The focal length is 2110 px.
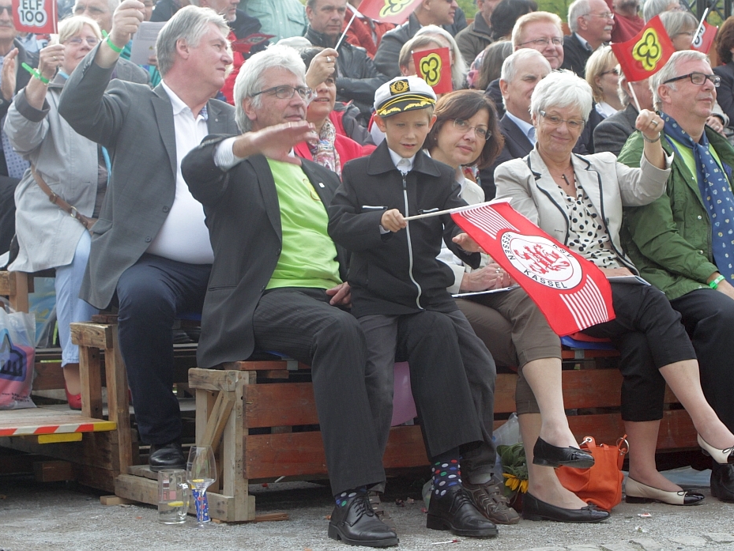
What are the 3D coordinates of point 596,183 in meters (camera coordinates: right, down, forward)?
(1.12, -0.45, 10.33)

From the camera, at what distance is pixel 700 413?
9.31 m

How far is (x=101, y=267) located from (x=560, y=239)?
2208 millimetres

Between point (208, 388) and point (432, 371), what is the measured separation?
101 centimetres

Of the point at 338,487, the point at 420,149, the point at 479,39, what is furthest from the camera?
the point at 479,39

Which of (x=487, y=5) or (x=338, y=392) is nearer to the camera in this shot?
(x=338, y=392)

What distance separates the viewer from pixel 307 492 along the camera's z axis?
34.0ft

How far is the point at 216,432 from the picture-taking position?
336 inches

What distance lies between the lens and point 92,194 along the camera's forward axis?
36.2ft

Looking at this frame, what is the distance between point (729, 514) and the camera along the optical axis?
349 inches

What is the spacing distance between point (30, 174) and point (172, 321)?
8.13ft

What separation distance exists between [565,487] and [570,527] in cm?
62

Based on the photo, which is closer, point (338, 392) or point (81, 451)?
point (338, 392)

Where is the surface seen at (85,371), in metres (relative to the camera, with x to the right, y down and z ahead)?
(-1.31, 0.44, 9.81)

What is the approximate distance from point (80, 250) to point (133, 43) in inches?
71.8

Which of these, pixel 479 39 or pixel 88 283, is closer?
pixel 88 283

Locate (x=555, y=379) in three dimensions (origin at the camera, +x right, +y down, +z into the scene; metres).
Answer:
(0.77, 0.42, 8.63)

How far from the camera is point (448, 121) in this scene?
403 inches

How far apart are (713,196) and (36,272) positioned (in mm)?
3498

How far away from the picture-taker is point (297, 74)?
29.4 feet

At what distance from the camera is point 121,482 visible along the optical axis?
366 inches

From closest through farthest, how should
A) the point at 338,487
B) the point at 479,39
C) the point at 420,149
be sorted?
the point at 338,487
the point at 420,149
the point at 479,39

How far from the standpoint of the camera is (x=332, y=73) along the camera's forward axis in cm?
1078
